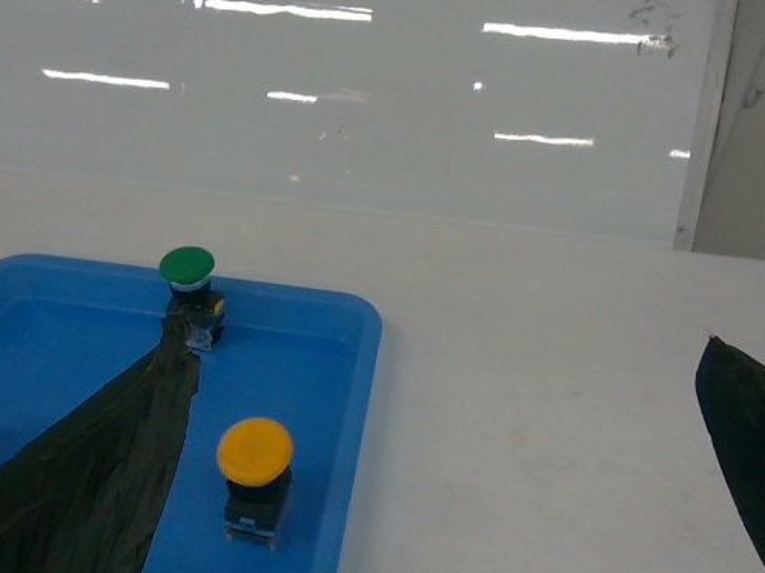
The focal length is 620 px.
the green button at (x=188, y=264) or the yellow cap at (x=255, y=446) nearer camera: The yellow cap.
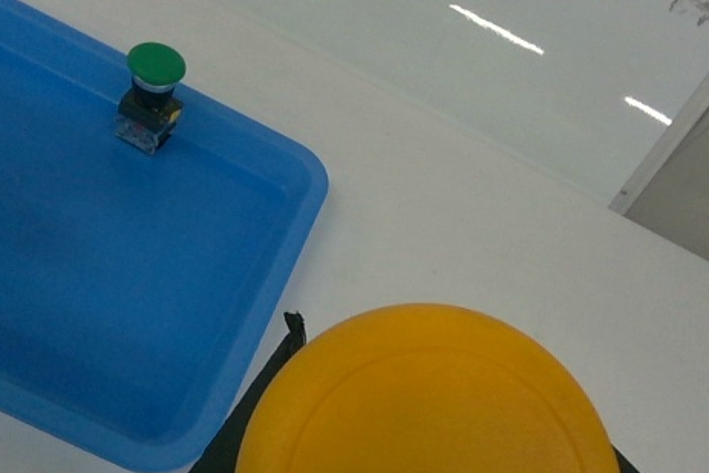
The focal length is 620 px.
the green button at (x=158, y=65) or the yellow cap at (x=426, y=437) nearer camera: The yellow cap.
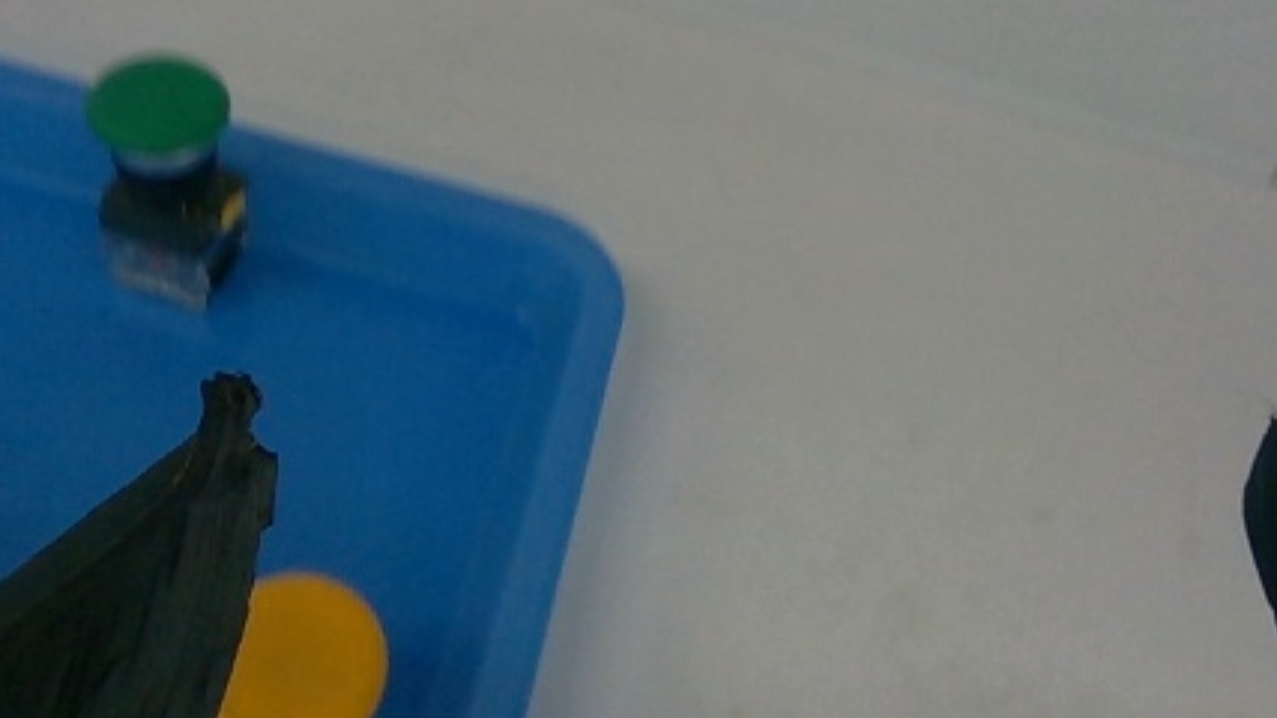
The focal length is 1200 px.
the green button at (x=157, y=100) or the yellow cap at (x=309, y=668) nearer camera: The yellow cap.
